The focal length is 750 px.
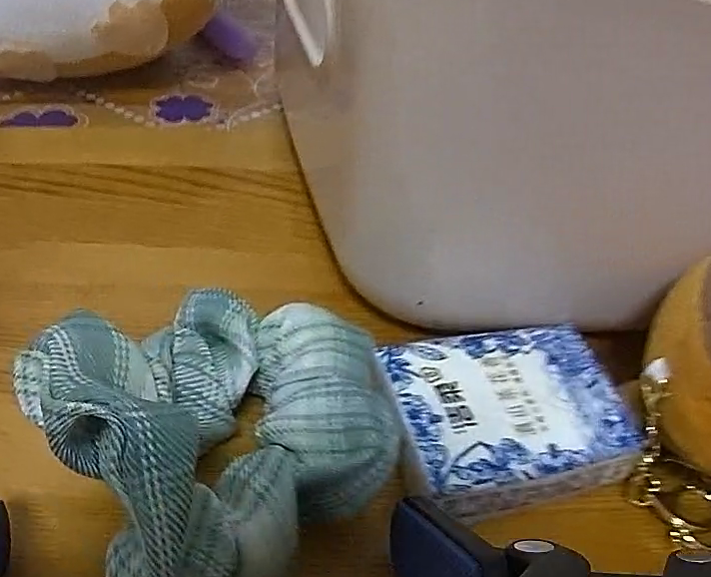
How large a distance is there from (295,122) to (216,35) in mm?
108

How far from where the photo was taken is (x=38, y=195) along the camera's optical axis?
0.248 m

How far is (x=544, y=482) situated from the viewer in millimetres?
175

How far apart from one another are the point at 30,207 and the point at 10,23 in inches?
3.25

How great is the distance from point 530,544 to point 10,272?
179 millimetres

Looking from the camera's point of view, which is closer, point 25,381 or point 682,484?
point 25,381

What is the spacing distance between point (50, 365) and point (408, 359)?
9.3cm

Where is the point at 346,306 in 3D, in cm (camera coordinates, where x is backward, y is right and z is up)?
(-23.0, -0.3, -0.6)

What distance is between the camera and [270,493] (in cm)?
14.4

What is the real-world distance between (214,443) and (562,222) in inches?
4.07

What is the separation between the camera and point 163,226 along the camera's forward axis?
246mm

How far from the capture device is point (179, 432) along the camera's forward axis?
0.126 metres

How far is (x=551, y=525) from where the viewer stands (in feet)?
0.593

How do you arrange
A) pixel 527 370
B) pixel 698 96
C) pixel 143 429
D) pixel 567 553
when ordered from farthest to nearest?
pixel 527 370 → pixel 698 96 → pixel 143 429 → pixel 567 553

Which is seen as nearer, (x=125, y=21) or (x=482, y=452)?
(x=482, y=452)

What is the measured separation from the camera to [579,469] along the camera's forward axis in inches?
6.96

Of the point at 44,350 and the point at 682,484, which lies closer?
the point at 44,350

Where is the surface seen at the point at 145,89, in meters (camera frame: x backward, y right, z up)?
(-0.318, -0.091, 0.090)

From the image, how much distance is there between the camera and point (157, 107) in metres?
0.308

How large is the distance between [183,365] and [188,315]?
17 mm

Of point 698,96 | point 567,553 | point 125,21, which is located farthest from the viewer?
point 125,21

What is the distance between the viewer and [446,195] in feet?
0.599

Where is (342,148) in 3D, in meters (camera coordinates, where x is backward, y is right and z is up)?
(-0.208, -0.003, 0.039)
